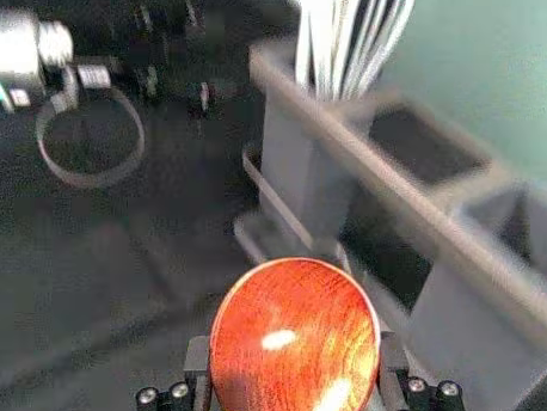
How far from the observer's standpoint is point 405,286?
36.9cm

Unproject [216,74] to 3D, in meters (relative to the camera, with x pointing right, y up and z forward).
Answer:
(-0.073, 0.168, 0.595)

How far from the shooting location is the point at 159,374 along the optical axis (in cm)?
29.9

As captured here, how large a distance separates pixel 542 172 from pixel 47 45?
2.453ft

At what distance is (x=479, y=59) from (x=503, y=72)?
48 mm

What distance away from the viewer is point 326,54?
10.14 inches

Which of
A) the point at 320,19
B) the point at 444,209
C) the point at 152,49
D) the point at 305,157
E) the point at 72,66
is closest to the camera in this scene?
the point at 444,209

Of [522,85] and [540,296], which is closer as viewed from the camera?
[540,296]

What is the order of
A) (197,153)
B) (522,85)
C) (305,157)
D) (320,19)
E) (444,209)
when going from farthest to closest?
(522,85) → (197,153) → (305,157) → (320,19) → (444,209)

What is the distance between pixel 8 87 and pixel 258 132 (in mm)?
241

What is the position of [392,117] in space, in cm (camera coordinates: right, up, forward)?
(6.3, 4.7, 25.0)

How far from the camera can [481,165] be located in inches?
8.70

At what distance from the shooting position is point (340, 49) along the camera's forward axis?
259 millimetres

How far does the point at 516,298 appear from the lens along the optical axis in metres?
0.167

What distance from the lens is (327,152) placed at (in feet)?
0.908

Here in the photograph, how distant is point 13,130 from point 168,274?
243 mm

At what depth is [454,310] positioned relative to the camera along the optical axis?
0.211 m

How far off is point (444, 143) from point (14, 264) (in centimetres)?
30.7

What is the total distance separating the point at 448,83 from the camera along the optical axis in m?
0.858

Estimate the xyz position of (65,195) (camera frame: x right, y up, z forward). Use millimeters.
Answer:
(-180, 9, 401)

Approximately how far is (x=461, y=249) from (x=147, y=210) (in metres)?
0.282

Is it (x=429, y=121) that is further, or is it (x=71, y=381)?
(x=71, y=381)

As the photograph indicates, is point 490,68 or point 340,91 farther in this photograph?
point 490,68
